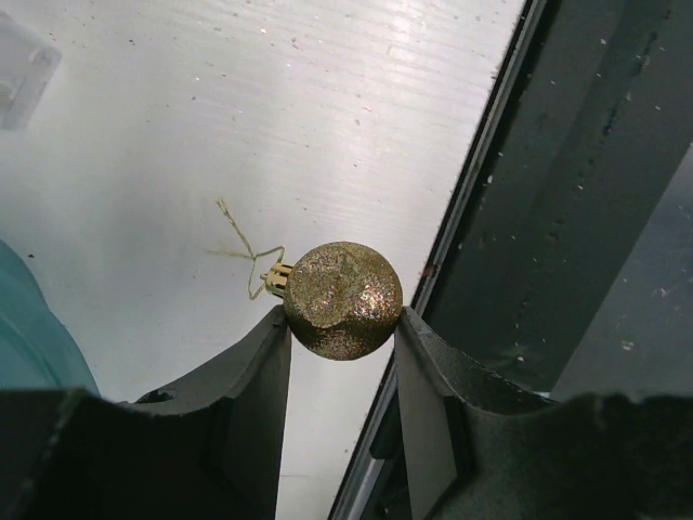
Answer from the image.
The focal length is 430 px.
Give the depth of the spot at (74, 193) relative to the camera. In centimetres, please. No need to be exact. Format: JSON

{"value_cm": 18}

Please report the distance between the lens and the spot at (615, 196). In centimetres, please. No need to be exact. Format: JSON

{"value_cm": 26}

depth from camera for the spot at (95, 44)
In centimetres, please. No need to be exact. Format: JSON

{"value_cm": 16}

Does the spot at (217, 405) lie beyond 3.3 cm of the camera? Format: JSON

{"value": true}

